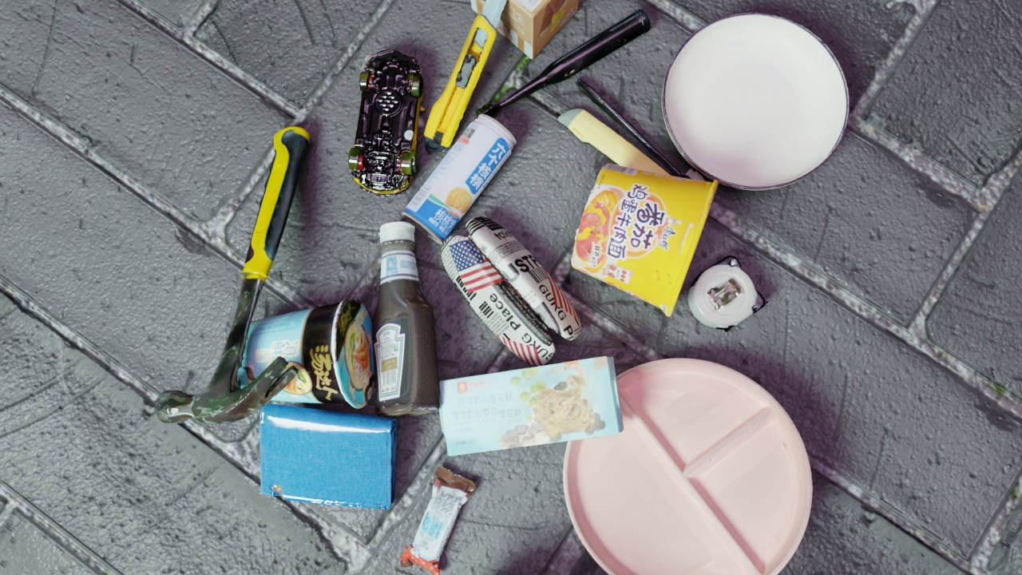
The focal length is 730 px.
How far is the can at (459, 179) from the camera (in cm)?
76.5
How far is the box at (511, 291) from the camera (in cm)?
75.1
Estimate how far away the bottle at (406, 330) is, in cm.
73.8
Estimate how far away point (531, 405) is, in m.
0.692
